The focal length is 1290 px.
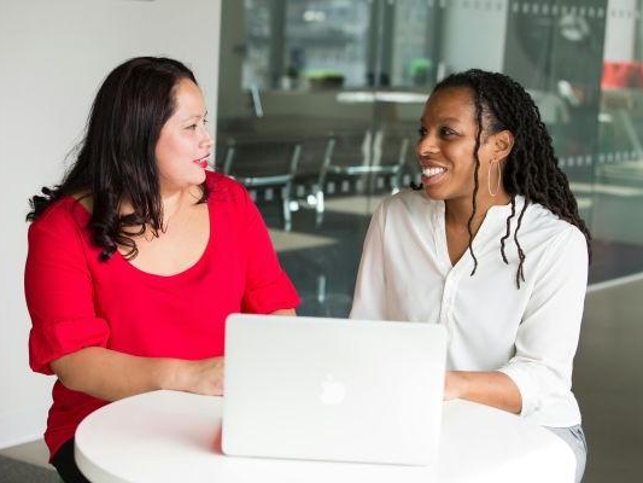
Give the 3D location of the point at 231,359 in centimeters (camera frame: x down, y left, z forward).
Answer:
(19, 14, 205)

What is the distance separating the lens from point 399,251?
3006mm

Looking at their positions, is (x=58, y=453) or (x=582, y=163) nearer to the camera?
(x=58, y=453)

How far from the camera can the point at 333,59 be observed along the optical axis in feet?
21.8

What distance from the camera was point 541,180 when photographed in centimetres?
298

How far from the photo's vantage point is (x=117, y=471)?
209 centimetres

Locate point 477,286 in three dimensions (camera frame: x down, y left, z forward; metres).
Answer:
(0.10, -0.35, 2.87)

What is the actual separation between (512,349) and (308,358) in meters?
0.93

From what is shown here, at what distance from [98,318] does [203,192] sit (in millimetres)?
436

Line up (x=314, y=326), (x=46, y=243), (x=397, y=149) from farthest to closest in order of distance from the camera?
(x=397, y=149) > (x=46, y=243) > (x=314, y=326)

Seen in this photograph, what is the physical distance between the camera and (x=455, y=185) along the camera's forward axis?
2903 millimetres

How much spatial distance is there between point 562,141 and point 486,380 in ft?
13.4

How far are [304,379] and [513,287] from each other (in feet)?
3.02

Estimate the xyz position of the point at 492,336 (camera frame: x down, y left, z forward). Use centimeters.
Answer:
(21, -38, 284)

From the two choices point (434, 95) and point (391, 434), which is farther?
point (434, 95)

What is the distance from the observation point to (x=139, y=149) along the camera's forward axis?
276 centimetres

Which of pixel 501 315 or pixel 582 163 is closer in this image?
pixel 501 315

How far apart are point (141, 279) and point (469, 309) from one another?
73 cm

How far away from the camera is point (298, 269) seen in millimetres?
6292

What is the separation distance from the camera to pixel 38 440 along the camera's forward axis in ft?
15.4

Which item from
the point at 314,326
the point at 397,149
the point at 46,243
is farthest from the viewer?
the point at 397,149

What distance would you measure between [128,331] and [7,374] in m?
1.98

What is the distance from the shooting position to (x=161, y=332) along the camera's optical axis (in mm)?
2737
